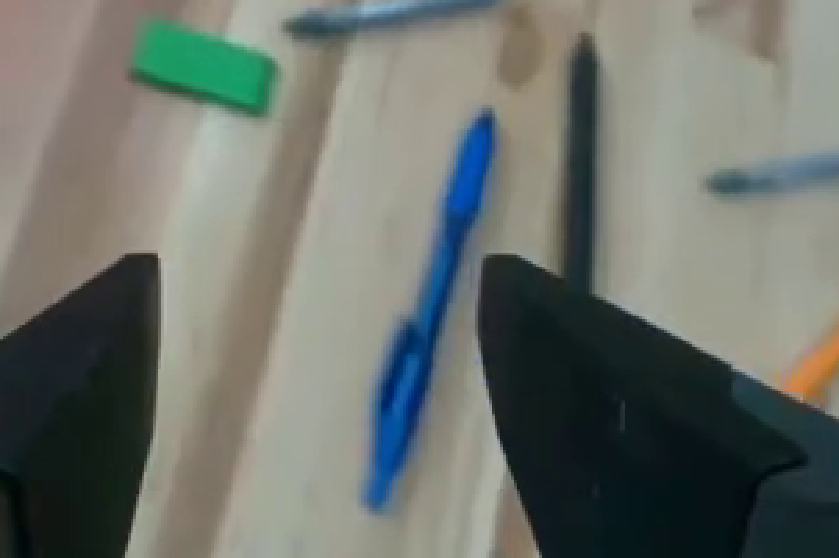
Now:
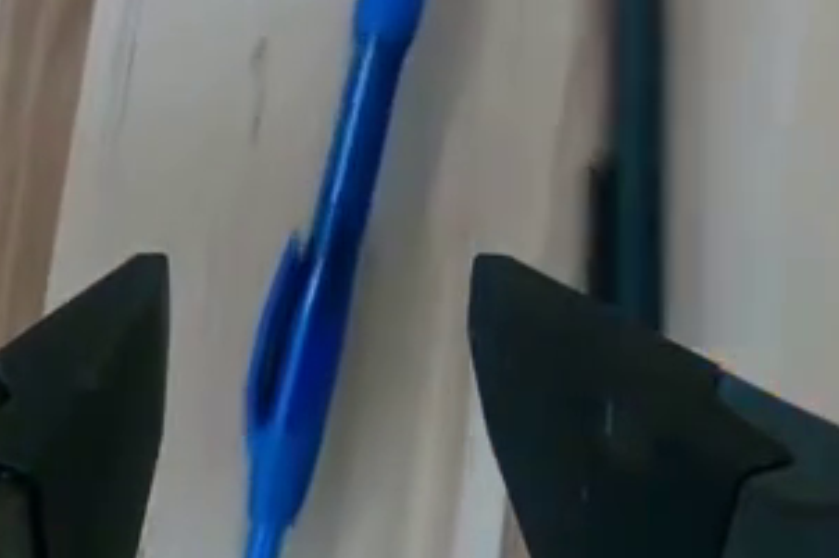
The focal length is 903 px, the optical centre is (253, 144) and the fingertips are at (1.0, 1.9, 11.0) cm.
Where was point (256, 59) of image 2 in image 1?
[391, 222]
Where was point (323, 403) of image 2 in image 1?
[418, 406]
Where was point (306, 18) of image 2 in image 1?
[418, 204]
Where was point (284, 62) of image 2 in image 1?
[405, 225]
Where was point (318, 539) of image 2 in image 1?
[407, 485]
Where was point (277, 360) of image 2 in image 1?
[394, 379]
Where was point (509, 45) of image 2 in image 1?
[517, 234]
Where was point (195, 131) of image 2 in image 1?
[358, 255]
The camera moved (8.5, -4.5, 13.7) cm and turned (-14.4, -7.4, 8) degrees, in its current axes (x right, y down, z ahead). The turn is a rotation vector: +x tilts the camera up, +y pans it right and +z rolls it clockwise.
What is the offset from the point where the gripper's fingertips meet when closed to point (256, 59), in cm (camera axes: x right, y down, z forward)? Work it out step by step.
In image 1: (391, 222)
Lens distortion: small
Without the rotation = (391, 222) rotated by (14.4, 7.4, -8) degrees = (510, -37)
Parallax in x = 510 − 256 = 254 px
Pixels from centre = 510 − 253 = 257 px
Depth = (focal length × move right − pixels from centre × move ahead) / parallax = (903 × 8.5 − 257 × 13.7) / 254 = (7675.5 − 3520.9) / 254 = 4154.6 / 254 = 16.4 cm
Right of the camera = (x − centre x) × depth / focal length = (256 − 253) × 16.4 / 903 = 0.1 cm
Down from the camera = (y − centre y) × depth / focal length = (59 − 144) × 16.4 / 903 = -1.5 cm
From the fingertips = (right, down, depth) − fingertips = (0.1, -1.5, 16.4) − (1.0, 1.9, 11.0) = (-0.9, -3.4, 5.4) cm
Would closing now pinch that exact spot? no
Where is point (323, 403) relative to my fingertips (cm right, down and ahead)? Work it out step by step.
In image 1: (418, 406)
Lens distortion: small
Without the rotation = (418, 406) rotated by (14.4, 7.4, -8) degrees = (553, 144)
Parallax in y = 144 − 403 = -259 px
Pixels from centre = 144 − 144 = 0 px
Depth = (focal length × move down − pixels from centre × move ahead) / parallax = (903 × (-4.5) − 0 × 13.7) / (-259) = (-4063.5 − 0) / (-259) = -4063.5 / (-259) = 15.7 cm
Right of the camera = (x − centre x) × depth / focal length = (323 − 253) × 15.7 / 903 = 1.2 cm
Down from the camera = (y − centre y) × depth / focal length = (403 − 144) × 15.7 / 903 = 4.5 cm
From the fingertips = (right, down, depth) − fingertips = (1.2, 4.5, 15.7) − (1.0, 1.9, 11.0) = (0.2, 2.6, 4.7) cm
Would closing now pinch that exact spot? no
